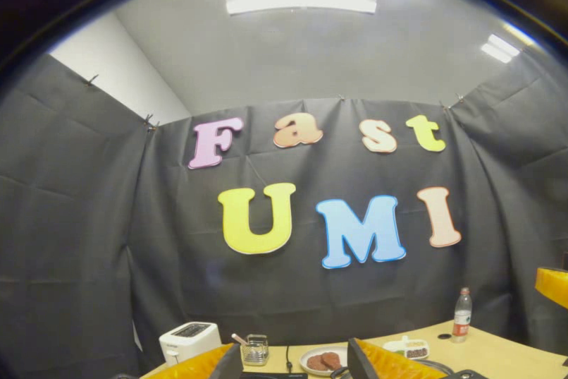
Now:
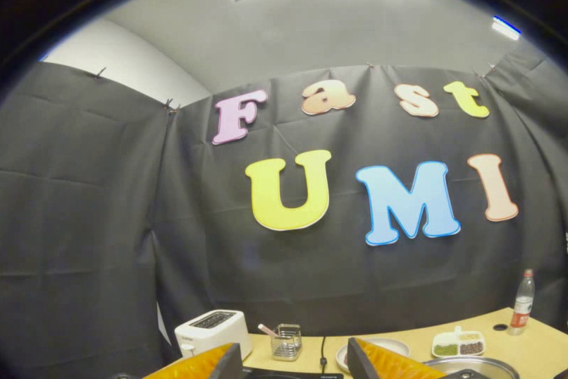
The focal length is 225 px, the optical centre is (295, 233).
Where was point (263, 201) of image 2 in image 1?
[233, 227]
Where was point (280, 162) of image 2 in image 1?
[250, 192]
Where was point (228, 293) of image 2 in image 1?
[200, 307]
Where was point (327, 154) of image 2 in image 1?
[292, 187]
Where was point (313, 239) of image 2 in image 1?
[277, 262]
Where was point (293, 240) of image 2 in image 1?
[259, 262]
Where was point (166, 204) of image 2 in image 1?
[142, 222]
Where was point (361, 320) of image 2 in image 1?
[319, 331]
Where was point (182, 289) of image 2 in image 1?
[155, 303]
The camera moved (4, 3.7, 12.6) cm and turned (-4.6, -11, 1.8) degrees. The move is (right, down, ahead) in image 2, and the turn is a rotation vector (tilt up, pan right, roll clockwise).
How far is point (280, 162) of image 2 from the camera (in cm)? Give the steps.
Same point in image 1: (250, 192)
Lens distortion: too large to triangulate
Depth by eye ≈ 89.5 cm
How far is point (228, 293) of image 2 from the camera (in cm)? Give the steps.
Same point in image 1: (200, 307)
Lens distortion: too large to triangulate
Depth by eye ≈ 89.4 cm
